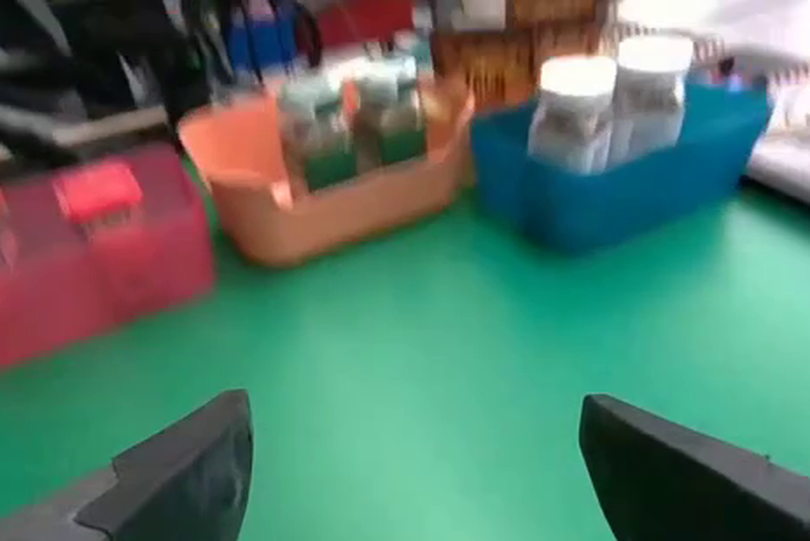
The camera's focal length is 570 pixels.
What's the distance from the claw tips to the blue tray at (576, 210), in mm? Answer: My estimate: 293mm.
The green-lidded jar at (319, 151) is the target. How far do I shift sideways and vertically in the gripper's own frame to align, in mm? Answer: Move the gripper 43mm left and 27mm up.
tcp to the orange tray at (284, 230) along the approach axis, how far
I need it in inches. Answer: Something like 11.2in.
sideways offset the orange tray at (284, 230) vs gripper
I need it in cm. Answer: From here, 6.7cm left.
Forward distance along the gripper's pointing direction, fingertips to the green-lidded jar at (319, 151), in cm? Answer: The green-lidded jar at (319, 151) is 29.9cm ahead.
